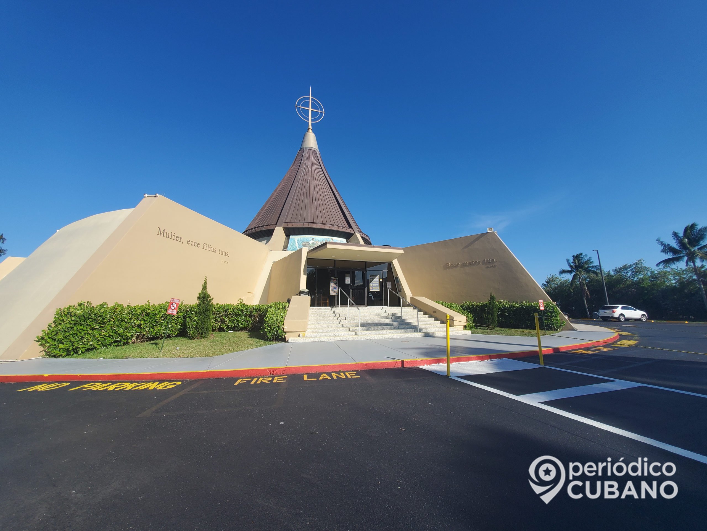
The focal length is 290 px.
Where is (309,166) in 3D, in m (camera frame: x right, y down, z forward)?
(-4.49, -10.13, 29.80)

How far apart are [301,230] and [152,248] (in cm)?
1251

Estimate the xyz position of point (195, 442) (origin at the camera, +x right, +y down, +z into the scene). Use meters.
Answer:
(-1.73, 1.94, 3.18)

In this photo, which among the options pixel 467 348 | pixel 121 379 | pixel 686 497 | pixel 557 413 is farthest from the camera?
pixel 467 348

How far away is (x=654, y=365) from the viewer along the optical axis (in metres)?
6.91

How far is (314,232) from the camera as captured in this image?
23156 mm

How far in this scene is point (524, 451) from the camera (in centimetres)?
289

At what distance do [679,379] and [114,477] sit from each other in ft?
29.3

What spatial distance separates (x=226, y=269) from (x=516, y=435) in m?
14.6

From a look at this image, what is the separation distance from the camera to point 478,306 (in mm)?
15773

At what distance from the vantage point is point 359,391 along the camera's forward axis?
4988mm

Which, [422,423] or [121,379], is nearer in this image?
[422,423]

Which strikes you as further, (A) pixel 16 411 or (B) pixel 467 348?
(B) pixel 467 348

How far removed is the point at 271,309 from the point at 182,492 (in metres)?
9.21

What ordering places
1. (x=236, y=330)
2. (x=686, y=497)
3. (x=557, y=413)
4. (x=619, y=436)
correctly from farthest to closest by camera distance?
(x=236, y=330)
(x=557, y=413)
(x=619, y=436)
(x=686, y=497)

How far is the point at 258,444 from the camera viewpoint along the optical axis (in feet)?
10.2

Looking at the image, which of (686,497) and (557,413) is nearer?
(686,497)

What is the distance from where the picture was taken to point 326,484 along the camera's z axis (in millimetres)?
2402

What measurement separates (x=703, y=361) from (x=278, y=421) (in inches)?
407

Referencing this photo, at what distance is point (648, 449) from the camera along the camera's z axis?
2.93 meters

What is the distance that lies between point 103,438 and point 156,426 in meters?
0.50

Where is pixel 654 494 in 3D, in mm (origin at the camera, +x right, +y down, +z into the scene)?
(2340, 1784, 2262)

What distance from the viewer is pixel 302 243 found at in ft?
71.7
